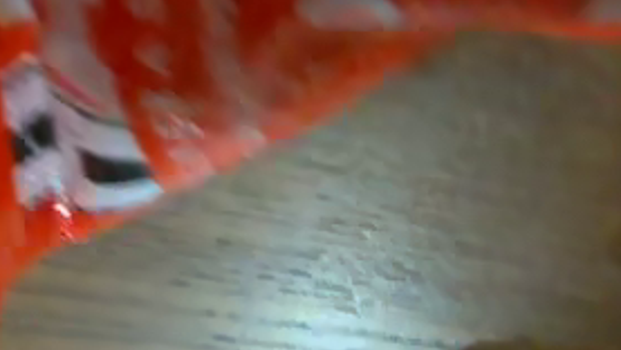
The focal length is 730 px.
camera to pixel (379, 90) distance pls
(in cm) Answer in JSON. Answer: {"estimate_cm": 11.7}
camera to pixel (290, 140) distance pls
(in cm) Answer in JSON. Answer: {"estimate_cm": 11.9}
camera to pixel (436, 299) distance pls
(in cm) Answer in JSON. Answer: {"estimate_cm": 14.3}
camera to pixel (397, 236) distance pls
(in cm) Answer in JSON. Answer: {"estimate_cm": 13.3}
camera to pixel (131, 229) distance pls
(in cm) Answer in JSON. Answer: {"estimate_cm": 12.3}
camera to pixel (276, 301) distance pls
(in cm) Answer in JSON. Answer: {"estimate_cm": 13.7}
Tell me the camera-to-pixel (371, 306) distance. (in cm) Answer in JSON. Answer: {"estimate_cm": 14.1}
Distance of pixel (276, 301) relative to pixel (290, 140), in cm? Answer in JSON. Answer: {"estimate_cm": 3.4}
